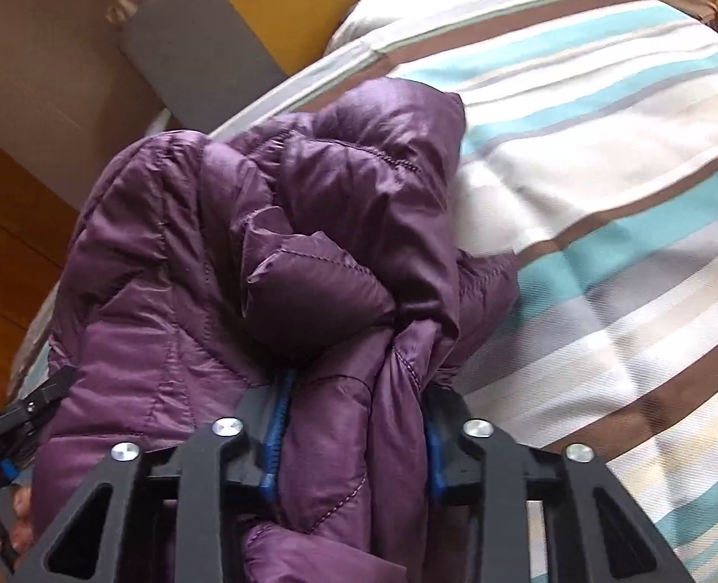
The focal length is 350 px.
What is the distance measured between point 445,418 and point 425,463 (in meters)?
0.013

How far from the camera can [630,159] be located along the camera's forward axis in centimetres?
13.7

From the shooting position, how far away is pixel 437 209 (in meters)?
0.118

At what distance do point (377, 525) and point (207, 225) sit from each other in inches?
5.23

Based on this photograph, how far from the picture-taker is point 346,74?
0.304m

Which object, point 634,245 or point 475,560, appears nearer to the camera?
point 475,560

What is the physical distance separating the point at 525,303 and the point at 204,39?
1.100m

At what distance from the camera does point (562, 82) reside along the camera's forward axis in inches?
7.07

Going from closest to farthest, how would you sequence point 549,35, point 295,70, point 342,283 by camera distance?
point 342,283 < point 549,35 < point 295,70

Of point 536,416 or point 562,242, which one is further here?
point 562,242

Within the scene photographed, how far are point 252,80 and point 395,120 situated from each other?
0.990m

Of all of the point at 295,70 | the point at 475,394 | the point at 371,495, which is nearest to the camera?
the point at 371,495

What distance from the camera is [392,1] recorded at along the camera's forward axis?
50.9 cm

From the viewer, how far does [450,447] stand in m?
0.076

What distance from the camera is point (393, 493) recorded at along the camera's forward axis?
79mm

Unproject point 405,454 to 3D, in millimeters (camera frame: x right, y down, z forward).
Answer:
(12, 43, 84)

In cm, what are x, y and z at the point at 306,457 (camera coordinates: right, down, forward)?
(-1.4, 4.4, 8.5)

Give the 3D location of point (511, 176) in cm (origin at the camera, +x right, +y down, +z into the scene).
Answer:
(8.4, -6.2, 17.1)

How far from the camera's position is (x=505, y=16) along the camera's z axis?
0.808ft

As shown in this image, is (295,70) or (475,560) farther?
(295,70)

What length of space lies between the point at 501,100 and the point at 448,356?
18.7cm

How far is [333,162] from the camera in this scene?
12.2cm
